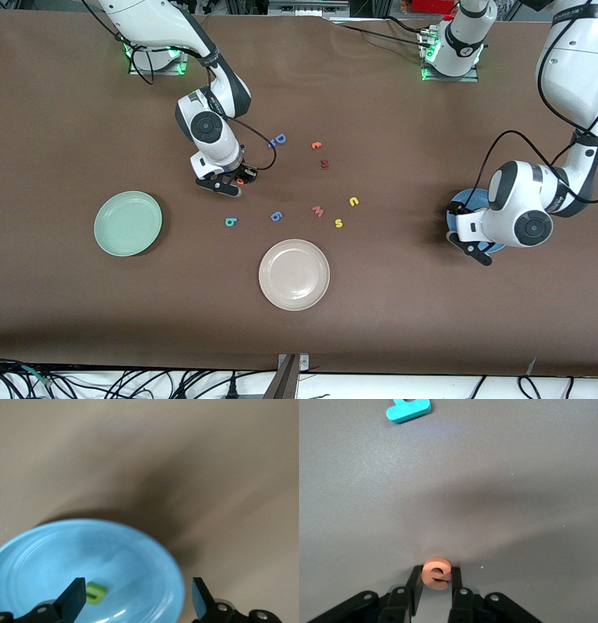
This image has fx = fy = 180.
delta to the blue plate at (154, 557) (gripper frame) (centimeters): 1.4 to the right, then 1.5 up, then 2.1 forward
